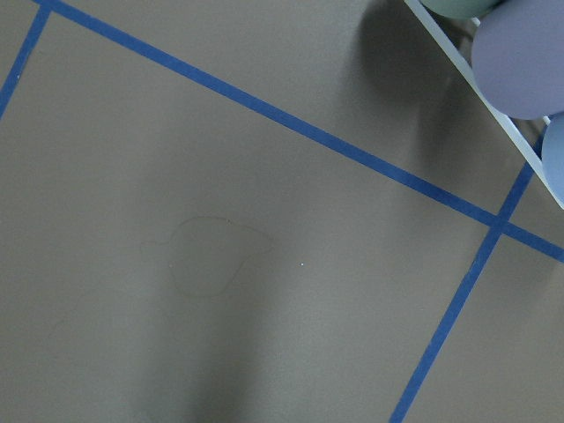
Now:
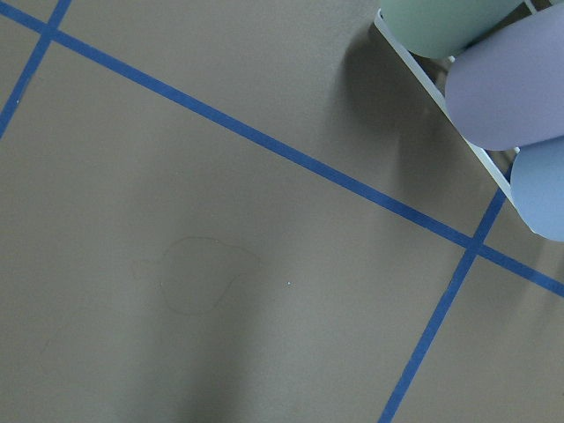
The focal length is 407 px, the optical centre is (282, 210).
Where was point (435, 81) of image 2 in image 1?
[459, 47]
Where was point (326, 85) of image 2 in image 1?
[341, 53]
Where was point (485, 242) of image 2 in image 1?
[510, 220]
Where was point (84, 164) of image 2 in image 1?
[87, 141]
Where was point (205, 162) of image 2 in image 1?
[214, 138]
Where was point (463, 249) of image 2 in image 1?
[487, 228]
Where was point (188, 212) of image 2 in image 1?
[196, 191]
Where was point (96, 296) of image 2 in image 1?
[103, 278]
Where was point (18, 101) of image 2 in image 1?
[18, 76]
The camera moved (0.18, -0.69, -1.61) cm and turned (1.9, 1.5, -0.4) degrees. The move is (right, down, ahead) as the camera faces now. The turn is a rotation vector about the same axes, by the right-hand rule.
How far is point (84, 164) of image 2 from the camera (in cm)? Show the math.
Same point in image 1: (87, 141)
Lens distortion: small
Without the rotation = (87, 141) rotated by (-1.9, -1.5, 0.4) degrees = (75, 153)
Disparity in y = 153 - 164 = -11 px
Pixels from centre = 153 - 210 = -57 px
Depth = (focal length · move down - pixels from centre · move ahead) / disparity = (407 · (-0.69) - (-57) · (-1.61)) / (-11) = (-280.83 - 91.77) / (-11) = -372.6 / (-11) = 33.9 cm
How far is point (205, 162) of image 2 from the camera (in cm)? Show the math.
Same point in image 1: (214, 138)
Lens distortion: small
Without the rotation = (214, 138) rotated by (-1.9, -1.5, 0.4) degrees = (204, 151)
Disparity in y = 151 - 162 = -11 px
Pixels from centre = 151 - 210 = -59 px
Depth = (focal length · move down - pixels from centre · move ahead) / disparity = (407 · (-0.69) - (-59) · (-1.61)) / (-11) = (-280.83 - 94.99) / (-11) = -375.82 / (-11) = 34.2 cm
